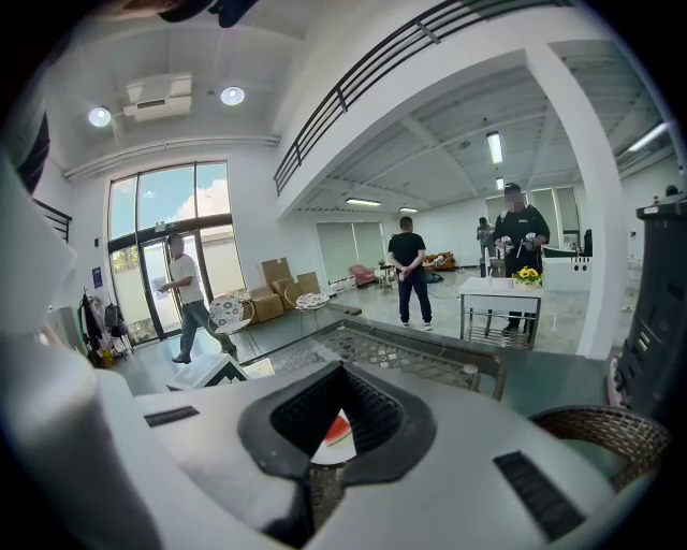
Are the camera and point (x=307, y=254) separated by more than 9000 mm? no
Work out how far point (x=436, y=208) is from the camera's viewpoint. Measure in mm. 4583 mm
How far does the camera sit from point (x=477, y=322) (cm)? 163 cm
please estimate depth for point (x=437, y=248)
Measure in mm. 4914 mm
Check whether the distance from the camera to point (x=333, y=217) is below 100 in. no
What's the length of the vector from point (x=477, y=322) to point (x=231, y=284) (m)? 4.62 m
